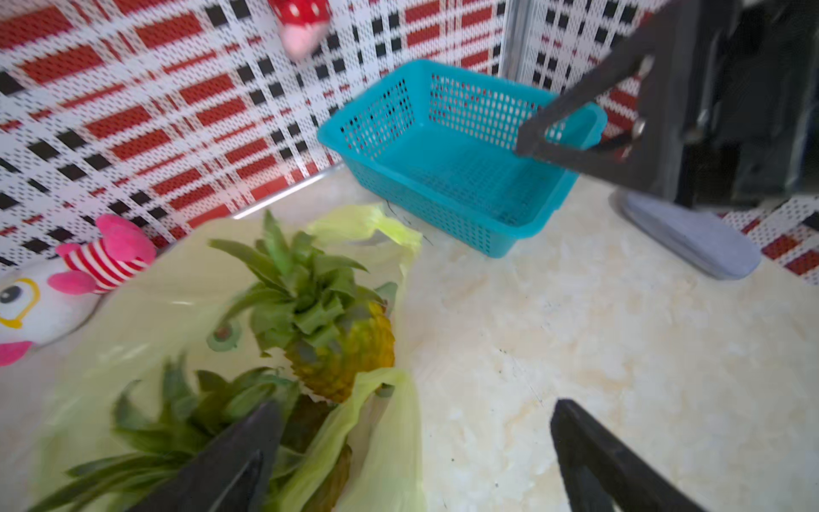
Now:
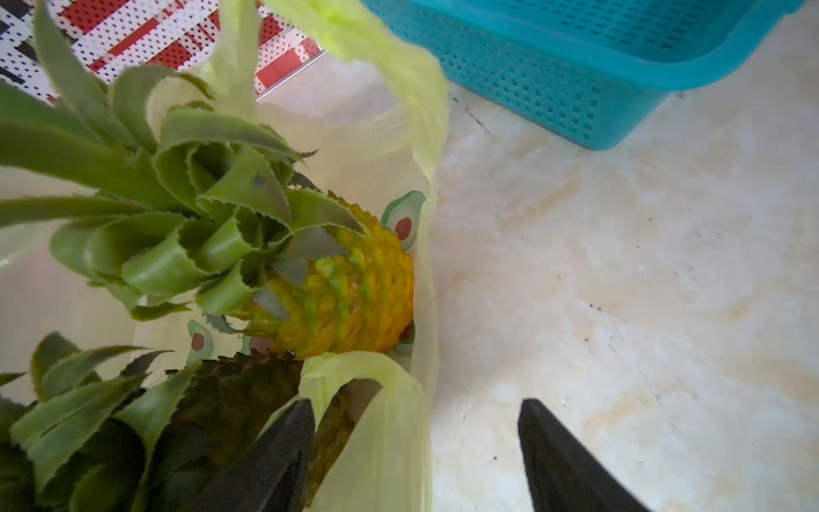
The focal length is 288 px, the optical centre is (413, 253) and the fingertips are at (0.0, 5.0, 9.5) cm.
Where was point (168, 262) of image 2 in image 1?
[315, 317]
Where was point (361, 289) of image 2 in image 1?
[372, 340]
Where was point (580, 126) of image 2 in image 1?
[484, 245]
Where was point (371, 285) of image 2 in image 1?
[377, 339]
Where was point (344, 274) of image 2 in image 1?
[365, 330]
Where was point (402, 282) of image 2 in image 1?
[389, 338]
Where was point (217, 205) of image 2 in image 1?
[333, 292]
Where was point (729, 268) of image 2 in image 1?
[566, 322]
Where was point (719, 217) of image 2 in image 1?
[558, 295]
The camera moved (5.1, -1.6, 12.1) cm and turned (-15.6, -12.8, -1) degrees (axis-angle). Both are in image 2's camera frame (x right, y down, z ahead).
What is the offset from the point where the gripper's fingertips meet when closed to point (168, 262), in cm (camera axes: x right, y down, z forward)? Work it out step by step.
Same point in image 1: (315, 317)
Lens distortion: small
Without the rotation = (315, 317) rotated by (15.6, 12.8, 1) degrees = (384, 235)
Shift in x = 384 - 168 = 216 px
Pixels from centre = 384 - 413 = -29 px
Depth = (focal length * move right - pixels from centre * move ahead) / shift = (288 * 5.1 - (-29) * 12.1) / 216 = (1468.8 - (-350.9)) / 216 = 1819.7 / 216 = 8.4 cm
Right of the camera = (x - centre x) * depth / focal length = (168 - 413) * 8.4 / 288 = -7.1 cm
Down from the camera = (y - centre y) * depth / focal length = (262 - 253) * 8.4 / 288 = 0.3 cm
From the fingertips = (right, down, depth) - fingertips = (-7.1, 0.3, 8.4) - (0.0, 5.0, 9.5) = (-7.1, -4.7, -1.1) cm
Would the fingertips close on that exact spot? no
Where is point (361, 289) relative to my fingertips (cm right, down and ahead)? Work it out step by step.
Same point in image 1: (372, 340)
Lens distortion: small
Without the rotation = (372, 340) rotated by (15.6, 12.8, 1) degrees = (437, 258)
Shift in x = 437 - 361 = 76 px
Pixels from centre = 437 - 413 = 24 px
Depth = (focal length * move right - pixels from centre * move ahead) / shift = (288 * 5.1 - 24 * 12.1) / 76 = (1468.8 - 290.4) / 76 = 1178.4 / 76 = 15.5 cm
Right of the camera = (x - centre x) * depth / focal length = (361 - 413) * 15.5 / 288 = -2.8 cm
Down from the camera = (y - centre y) * depth / focal length = (289 - 253) * 15.5 / 288 = 1.9 cm
From the fingertips = (right, down, depth) - fingertips = (-2.8, 1.9, 15.5) - (0.0, 5.0, 9.5) = (-2.8, -3.1, 6.0) cm
Would the fingertips close on that exact spot? no
